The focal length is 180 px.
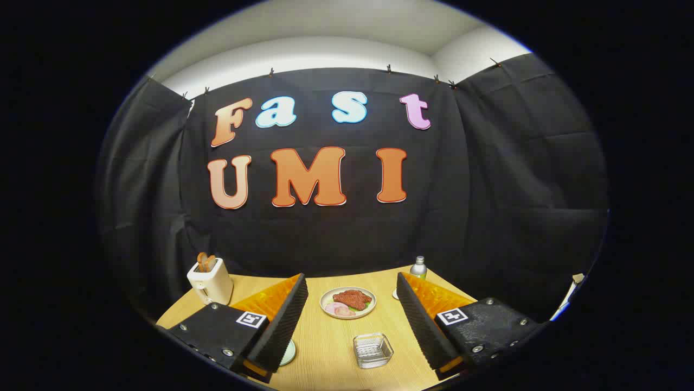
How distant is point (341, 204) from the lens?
31.62 inches

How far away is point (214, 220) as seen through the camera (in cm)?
73.5

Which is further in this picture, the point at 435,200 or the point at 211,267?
the point at 435,200

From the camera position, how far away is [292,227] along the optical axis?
2.594 ft

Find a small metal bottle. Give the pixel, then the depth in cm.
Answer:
[418,267], 52.5 cm

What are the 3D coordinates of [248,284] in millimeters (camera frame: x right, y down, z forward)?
(-480, 435, 644)

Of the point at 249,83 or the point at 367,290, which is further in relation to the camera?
the point at 249,83

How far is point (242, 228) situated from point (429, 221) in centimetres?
95.6

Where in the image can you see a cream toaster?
(210, 281)

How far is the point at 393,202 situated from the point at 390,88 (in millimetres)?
709

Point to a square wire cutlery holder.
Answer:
[373, 350]

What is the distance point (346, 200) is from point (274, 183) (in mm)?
342

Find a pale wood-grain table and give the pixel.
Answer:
[325,347]

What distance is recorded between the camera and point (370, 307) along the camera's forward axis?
496 mm

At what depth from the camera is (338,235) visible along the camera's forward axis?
2.687 feet

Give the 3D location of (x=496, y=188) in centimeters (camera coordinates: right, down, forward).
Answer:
(75.8, -8.7, 69.8)

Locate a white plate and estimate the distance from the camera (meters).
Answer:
(326,299), 0.556 meters

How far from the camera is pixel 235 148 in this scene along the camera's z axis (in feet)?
2.317

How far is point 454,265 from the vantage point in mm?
909

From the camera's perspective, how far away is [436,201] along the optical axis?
2.806 ft

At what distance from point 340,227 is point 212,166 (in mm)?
764
